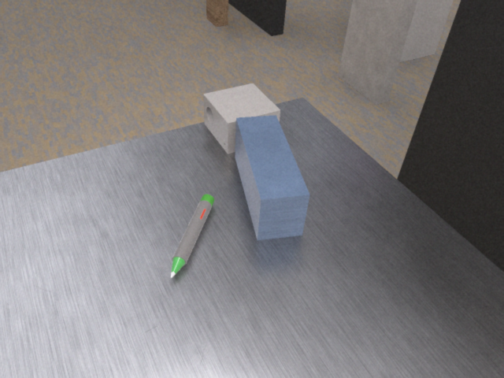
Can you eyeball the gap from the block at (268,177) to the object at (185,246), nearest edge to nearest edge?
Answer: About 33 millimetres.
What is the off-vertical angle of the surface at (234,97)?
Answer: About 90 degrees.
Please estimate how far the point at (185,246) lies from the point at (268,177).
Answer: About 96 millimetres.
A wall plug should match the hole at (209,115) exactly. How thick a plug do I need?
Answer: About 21 millimetres.
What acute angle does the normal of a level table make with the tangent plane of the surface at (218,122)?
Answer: About 0 degrees.
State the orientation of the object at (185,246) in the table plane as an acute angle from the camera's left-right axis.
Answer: About 76 degrees.
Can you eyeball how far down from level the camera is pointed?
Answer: About 42 degrees.
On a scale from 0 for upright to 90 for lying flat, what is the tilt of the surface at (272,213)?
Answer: About 0 degrees.
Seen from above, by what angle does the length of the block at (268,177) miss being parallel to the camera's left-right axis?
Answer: About 79 degrees.
